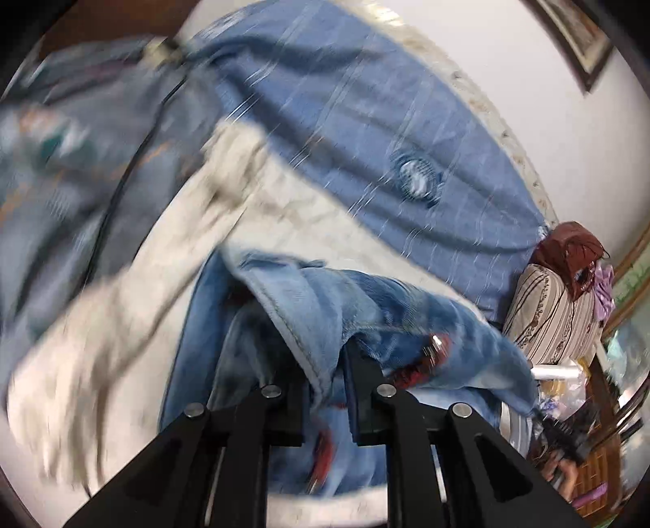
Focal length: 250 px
Depth comparison of the spot at (485, 210) and the spot at (317, 183): the farther is the spot at (485, 210).
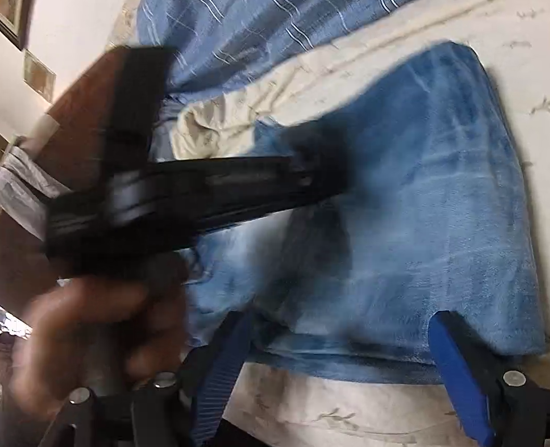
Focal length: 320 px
Depth comparison of the spot at (231, 371) and the spot at (114, 382): the farther is the spot at (114, 382).
